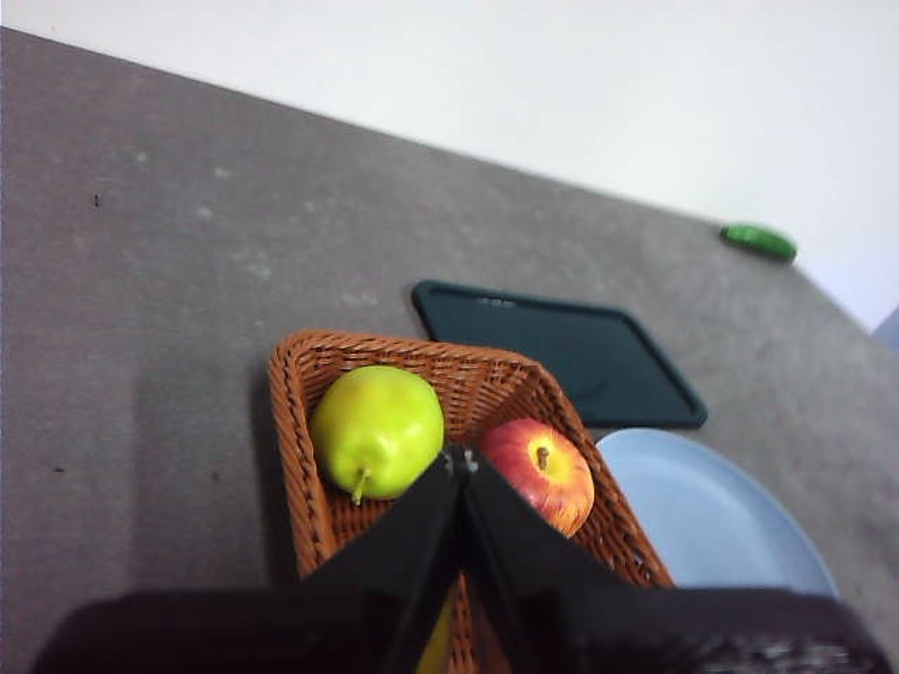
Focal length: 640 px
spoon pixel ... Spoon not found.
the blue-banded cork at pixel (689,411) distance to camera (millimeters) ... Can't see any blue-banded cork.
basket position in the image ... (302,423)
